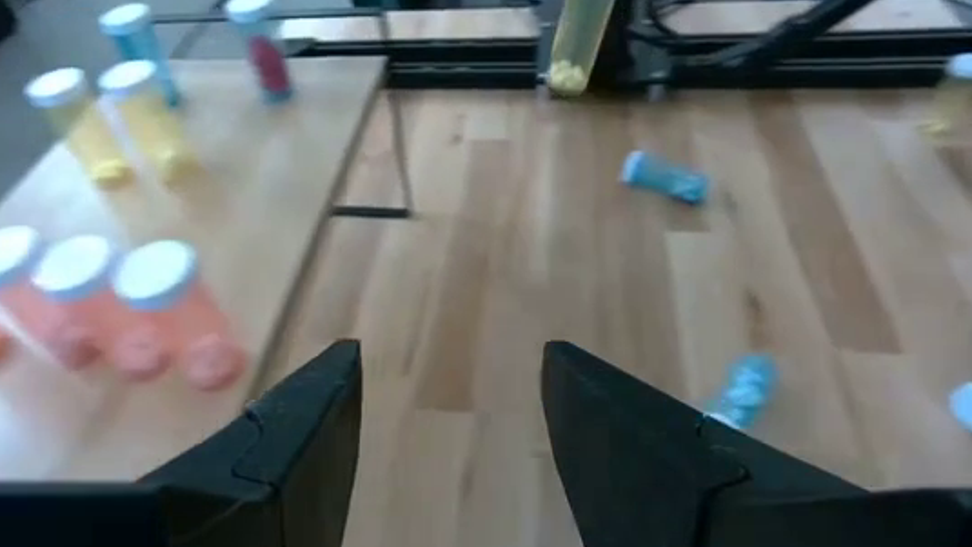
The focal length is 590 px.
The width across the yellow bottle located at 128,82 works out to 2.5 centimeters.
The distance from the camera to the pale blue bottle located at 124,24 is 34.2 centimeters.
A ruler laid along the yellow bottle located at 128,82 would read about 6.3 centimeters.
By my estimate, the yellow bottle located at 128,82 is 29.0 centimeters from the camera.
